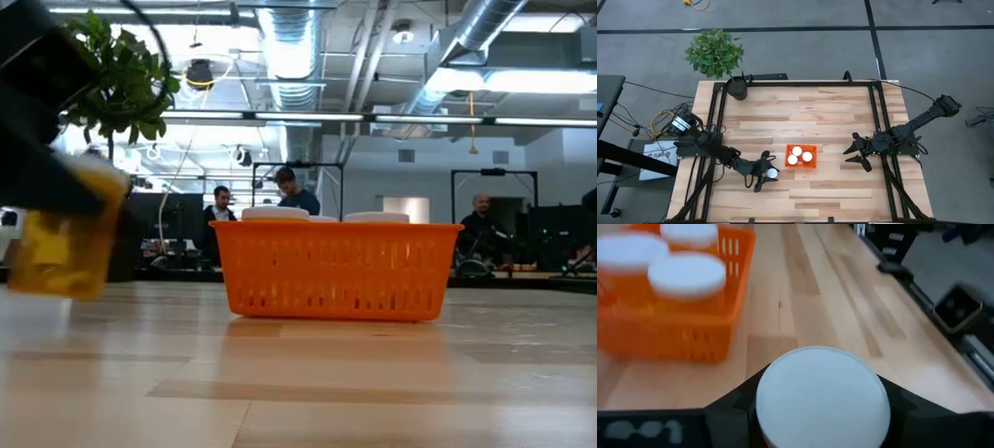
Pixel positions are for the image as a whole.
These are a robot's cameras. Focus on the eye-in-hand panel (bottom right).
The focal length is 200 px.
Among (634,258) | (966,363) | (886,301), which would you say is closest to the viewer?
(634,258)

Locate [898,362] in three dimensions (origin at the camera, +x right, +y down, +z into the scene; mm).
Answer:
(93, 22, 184)

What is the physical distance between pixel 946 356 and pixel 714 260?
0.757ft

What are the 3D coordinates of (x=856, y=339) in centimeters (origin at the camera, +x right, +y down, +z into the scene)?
(5.8, 0.1, 19.9)

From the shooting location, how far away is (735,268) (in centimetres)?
23.4

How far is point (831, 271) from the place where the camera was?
1.004ft

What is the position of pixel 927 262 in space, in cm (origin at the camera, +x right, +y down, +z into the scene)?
(151.6, -88.0, 231.6)

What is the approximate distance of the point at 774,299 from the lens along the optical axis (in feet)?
0.750

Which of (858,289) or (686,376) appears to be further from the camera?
(858,289)

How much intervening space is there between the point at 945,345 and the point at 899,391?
18.5 cm

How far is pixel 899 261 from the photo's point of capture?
0.638 m

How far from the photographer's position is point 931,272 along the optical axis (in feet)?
7.076

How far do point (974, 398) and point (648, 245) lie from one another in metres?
0.283

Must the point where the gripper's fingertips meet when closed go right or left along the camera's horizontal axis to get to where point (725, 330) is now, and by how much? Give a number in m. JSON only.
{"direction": "left", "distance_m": 0.056}

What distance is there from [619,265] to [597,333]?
0.046 metres

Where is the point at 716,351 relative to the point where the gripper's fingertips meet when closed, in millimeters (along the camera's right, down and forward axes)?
(-69, -10, 37)

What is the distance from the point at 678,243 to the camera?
0.162 meters

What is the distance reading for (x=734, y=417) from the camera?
0.055 metres

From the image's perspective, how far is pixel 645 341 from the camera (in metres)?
0.133

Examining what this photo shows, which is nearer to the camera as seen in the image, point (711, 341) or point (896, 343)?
point (711, 341)

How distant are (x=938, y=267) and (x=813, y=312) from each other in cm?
264.3

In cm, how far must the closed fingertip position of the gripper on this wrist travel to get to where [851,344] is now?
9.5

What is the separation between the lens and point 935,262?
230.4cm

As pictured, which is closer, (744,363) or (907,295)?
(744,363)

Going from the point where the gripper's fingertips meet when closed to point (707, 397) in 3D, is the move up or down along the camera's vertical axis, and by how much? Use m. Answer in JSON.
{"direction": "down", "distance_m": 0.021}

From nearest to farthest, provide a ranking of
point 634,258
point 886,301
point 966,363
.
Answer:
point 634,258, point 966,363, point 886,301

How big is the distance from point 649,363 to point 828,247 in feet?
1.128
